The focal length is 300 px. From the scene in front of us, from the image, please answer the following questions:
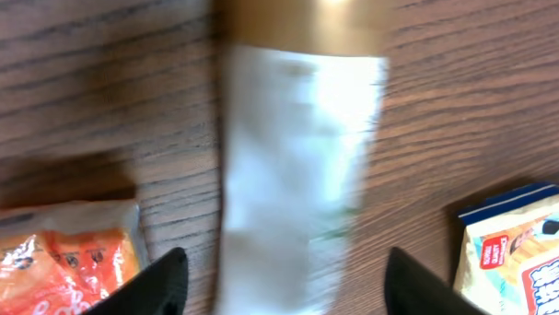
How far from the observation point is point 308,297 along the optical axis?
196 millimetres

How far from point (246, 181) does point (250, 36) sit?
2.64 inches

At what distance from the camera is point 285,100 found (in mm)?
139

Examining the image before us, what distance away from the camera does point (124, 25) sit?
0.11 metres

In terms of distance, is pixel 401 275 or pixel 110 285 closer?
pixel 401 275

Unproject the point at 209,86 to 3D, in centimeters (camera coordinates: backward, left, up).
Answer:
(-12.8, 3.0, 3.0)

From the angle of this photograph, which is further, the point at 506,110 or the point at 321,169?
the point at 506,110

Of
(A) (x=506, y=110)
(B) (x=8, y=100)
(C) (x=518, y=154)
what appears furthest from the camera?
(C) (x=518, y=154)

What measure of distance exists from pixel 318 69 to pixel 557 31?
167 millimetres

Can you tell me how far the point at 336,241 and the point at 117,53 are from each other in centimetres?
15.1

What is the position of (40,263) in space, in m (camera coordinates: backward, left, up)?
(-0.101, 0.081, -0.036)

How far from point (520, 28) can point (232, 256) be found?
0.698 feet

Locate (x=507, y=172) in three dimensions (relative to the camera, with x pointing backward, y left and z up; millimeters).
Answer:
(-219, -170, -11)

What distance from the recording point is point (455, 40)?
0.529 ft

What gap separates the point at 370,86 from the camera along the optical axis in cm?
15.3

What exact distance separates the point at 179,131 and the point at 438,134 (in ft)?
0.49

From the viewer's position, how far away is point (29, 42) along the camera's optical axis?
0.337 feet

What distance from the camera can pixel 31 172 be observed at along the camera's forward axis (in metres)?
0.12

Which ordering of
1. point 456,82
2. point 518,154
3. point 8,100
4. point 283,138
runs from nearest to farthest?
point 8,100, point 283,138, point 456,82, point 518,154

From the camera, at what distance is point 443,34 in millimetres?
158

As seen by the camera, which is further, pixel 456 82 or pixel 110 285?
pixel 456 82

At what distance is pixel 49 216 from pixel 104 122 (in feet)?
0.13

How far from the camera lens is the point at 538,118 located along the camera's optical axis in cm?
20.8
